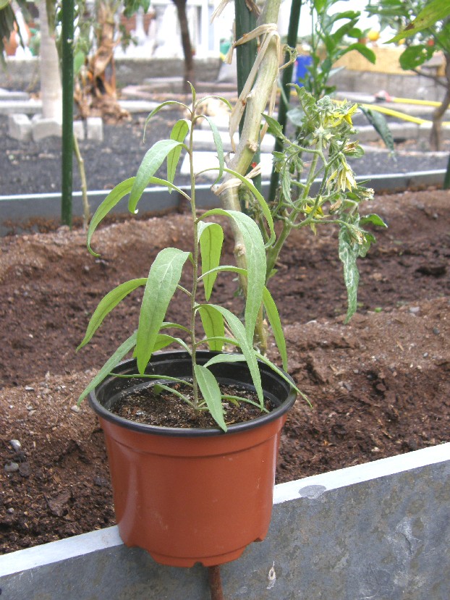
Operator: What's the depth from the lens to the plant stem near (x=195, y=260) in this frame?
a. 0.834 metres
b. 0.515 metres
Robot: a.
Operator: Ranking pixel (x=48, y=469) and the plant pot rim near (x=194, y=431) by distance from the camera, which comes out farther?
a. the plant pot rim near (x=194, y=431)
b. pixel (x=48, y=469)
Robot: b.
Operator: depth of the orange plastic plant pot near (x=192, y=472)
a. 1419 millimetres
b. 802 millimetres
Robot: b.
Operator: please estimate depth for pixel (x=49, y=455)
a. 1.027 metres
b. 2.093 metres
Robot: a.
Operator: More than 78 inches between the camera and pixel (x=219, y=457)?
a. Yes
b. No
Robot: b.
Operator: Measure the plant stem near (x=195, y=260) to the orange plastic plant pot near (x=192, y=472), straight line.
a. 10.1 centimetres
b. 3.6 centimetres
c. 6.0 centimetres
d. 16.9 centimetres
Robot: d.
